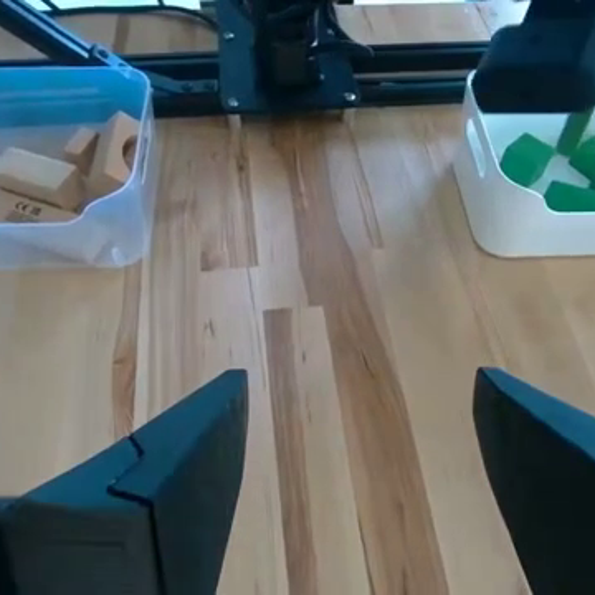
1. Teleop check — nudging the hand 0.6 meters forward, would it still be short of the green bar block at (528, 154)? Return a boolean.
false
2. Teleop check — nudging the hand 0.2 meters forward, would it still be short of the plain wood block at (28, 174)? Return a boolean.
true
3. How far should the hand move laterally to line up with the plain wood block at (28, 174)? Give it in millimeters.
left: 235 millimeters
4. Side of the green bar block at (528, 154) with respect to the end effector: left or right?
right
